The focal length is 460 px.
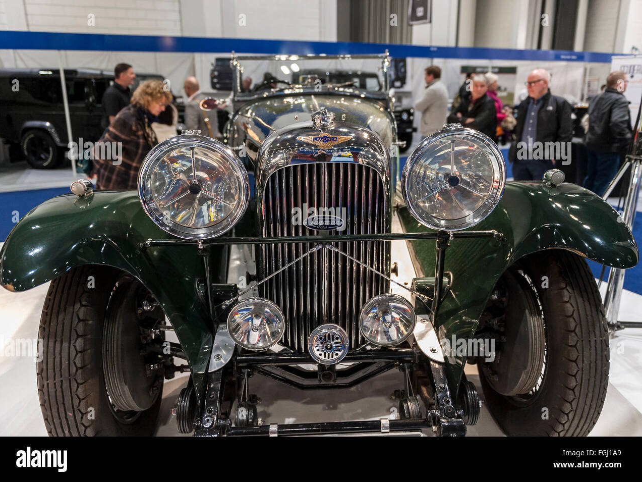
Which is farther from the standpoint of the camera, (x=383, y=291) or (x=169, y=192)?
(x=383, y=291)

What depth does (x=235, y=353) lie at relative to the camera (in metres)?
1.81

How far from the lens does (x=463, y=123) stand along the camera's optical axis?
16.6 feet

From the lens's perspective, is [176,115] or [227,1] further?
[227,1]

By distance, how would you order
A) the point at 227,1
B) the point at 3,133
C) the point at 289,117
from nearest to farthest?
the point at 289,117
the point at 3,133
the point at 227,1

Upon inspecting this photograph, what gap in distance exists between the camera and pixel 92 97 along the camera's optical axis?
625cm

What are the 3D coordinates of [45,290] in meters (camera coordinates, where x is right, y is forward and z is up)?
(-2.26, 3.77, -0.41)

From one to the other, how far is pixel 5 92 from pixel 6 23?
863 mm

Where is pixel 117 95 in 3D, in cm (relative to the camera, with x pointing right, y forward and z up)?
(-212, 478, 151)

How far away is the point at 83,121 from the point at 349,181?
585cm

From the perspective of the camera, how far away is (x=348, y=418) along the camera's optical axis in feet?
7.31

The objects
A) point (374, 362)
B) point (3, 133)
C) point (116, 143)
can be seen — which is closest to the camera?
point (374, 362)

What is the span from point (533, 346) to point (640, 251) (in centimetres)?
339

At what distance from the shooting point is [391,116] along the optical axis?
127 inches

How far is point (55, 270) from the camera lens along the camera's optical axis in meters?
1.58

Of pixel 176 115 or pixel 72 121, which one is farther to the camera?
pixel 72 121

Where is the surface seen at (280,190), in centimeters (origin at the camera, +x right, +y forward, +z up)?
(-16, 179, 20)

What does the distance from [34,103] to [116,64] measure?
1262 mm

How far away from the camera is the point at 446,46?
25.5 feet

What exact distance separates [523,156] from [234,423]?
4.09 metres

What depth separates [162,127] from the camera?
14.0 feet

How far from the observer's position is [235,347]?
1.81 meters

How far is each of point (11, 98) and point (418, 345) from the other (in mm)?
6337
